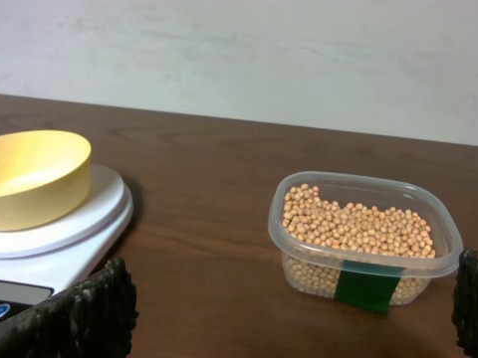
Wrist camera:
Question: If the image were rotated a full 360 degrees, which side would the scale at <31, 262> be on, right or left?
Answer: left

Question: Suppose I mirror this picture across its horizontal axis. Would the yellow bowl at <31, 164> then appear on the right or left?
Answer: left

